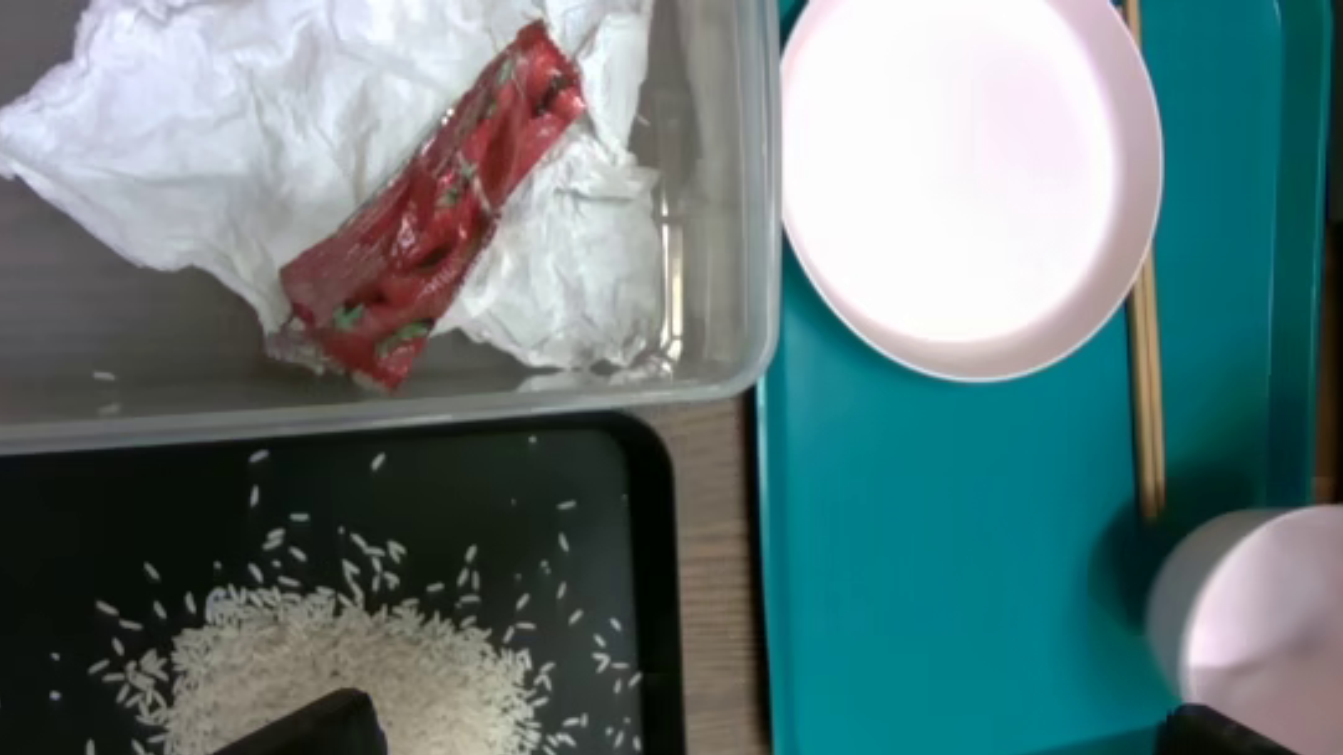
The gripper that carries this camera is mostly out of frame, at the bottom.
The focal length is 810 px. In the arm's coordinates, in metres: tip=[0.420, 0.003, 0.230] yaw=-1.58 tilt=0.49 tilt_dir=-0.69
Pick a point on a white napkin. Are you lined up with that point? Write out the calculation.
White napkin: at (232, 113)
Spot straight below the gripper: (579, 487)
Gap right in the picture ≈ -0.109 m
Gap up in the picture ≈ 0.126 m
Picture right, in the arm's axes = (cos(yaw), sin(yaw)) = (cos(-1.58), sin(-1.58)) = (-0.009, -1.000)
Picture up, in the arm's axes = (-sin(yaw), cos(yaw)) = (1.000, -0.009)
Move = gap right × picture right + gap up × picture up = -0.109 × (-0.009, -1.000) + 0.126 × (1.000, -0.009) = (0.127, 0.108) m
New position = tip + move = (0.420, 0.003) + (0.127, 0.108) = (0.547, 0.111) m
Length of the move = √(0.127² + 0.108²) = 0.167 m
Lined up (within 0.02 m)? 0.167 ≥ 0.02, so no
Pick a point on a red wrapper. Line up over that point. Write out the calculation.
Red wrapper: at (376, 281)
Spot straight below the gripper: (579, 487)
Gap right in the picture ≈ -0.064 m
Gap up in the picture ≈ 0.071 m
Picture right, in the arm's axes = (cos(yaw), sin(yaw)) = (cos(-1.58), sin(-1.58)) = (-0.009, -1.000)
Picture up, in the arm's axes = (-sin(yaw), cos(yaw)) = (1.000, -0.009)
Move = gap right × picture right + gap up × picture up = -0.064 × (-0.009, -1.000) + 0.071 × (1.000, -0.009) = (0.072, 0.063) m
New position = tip + move = (0.420, 0.003) + (0.072, 0.063) = (0.492, 0.066) m
Length of the move = √(0.072² + 0.063²) = 0.096 m
Lined up to begin with (within 0.02 m)? 0.096 ≥ 0.02, so no
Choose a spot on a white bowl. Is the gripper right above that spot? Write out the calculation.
White bowl: at (1269, 646)
Spot straight below the gripper: (579, 487)
Gap right in the picture ≈ 0.296 m
Gap up in the picture ≈ -0.074 m
Picture right, in the arm's axes = (cos(yaw), sin(yaw)) = (cos(-1.58), sin(-1.58)) = (-0.009, -1.000)
Picture up, in the arm's axes = (-sin(yaw), cos(yaw)) = (1.000, -0.009)
Move = gap right × picture right + gap up × picture up = 0.296 × (-0.009, -1.000) + (-0.074) × (1.000, -0.009) = (-0.077, -0.295) m
New position = tip + move = (0.420, 0.003) + (-0.077, -0.295) = (0.343, -0.292) m
Length of the move = √((-0.077)² + (-0.295)²) = 0.305 m
Lined up (within 0.02 m)? 0.305 ≥ 0.02, so no
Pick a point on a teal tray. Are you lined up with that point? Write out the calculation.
Teal tray: at (971, 696)
Spot straight below the gripper: (579, 487)
Gap right in the picture ≈ 0.183 m
Gap up in the picture ≈ -0.107 m
Picture right, in the arm's axes = (cos(yaw), sin(yaw)) = (cos(-1.58), sin(-1.58)) = (-0.009, -1.000)
Picture up, in the arm's axes = (-sin(yaw), cos(yaw)) = (1.000, -0.009)
Move = gap right × picture right + gap up × picture up = 0.183 × (-0.009, -1.000) + (-0.107) × (1.000, -0.009) = (-0.109, -0.182) m
New position = tip + move = (0.420, 0.003) + (-0.109, -0.182) = (0.311, -0.179) m
Length of the move = √((-0.109)² + (-0.182)²) = 0.212 m
Lined up (within 0.02 m)? 0.212 ≥ 0.02, so no
